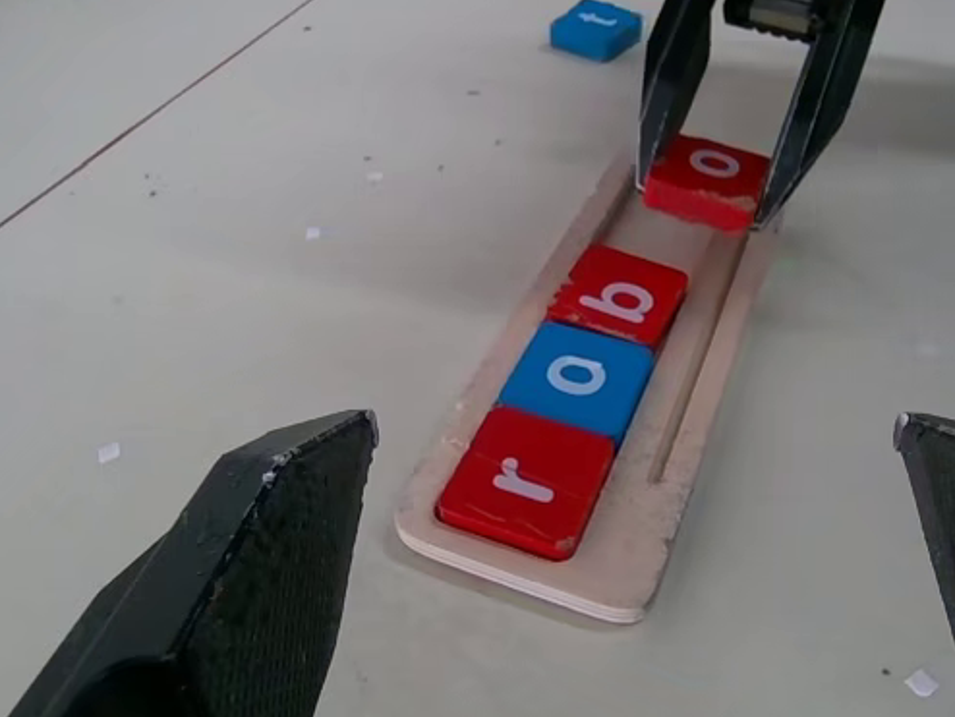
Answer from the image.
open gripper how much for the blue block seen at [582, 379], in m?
0.031 m.
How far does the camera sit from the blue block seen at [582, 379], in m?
0.188 m.
